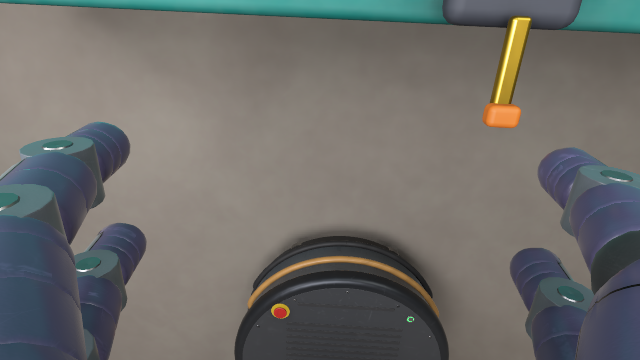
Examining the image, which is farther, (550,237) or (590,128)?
(550,237)

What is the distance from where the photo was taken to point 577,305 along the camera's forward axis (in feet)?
0.409

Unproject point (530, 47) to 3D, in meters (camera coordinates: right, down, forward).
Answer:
(0.521, -0.328, 0.932)

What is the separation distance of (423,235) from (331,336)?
0.411 meters

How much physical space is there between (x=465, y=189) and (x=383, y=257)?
31.0 cm

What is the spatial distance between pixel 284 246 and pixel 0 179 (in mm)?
1121

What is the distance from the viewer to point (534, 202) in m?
1.098

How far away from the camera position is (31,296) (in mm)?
56

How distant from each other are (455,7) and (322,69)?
30.46 inches

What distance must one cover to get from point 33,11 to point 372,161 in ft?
3.120

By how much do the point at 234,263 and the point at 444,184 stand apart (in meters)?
0.703

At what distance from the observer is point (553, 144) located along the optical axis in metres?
1.027

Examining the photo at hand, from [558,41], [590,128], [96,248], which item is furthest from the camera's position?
[590,128]

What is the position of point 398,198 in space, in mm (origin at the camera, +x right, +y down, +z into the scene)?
(232, 55, 1110)

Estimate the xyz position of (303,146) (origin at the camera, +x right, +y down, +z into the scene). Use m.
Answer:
(-0.046, -0.094, 1.057)

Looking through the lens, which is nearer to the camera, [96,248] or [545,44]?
[96,248]

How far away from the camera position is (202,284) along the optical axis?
1.266 m

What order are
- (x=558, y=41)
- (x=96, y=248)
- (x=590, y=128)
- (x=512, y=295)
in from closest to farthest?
(x=96, y=248) → (x=558, y=41) → (x=590, y=128) → (x=512, y=295)

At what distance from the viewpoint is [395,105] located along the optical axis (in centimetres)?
100.2

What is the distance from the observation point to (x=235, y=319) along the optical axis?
1.322 meters

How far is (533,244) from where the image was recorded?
3.788 feet

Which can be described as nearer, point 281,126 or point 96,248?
point 96,248

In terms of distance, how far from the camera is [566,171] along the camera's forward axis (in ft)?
0.413
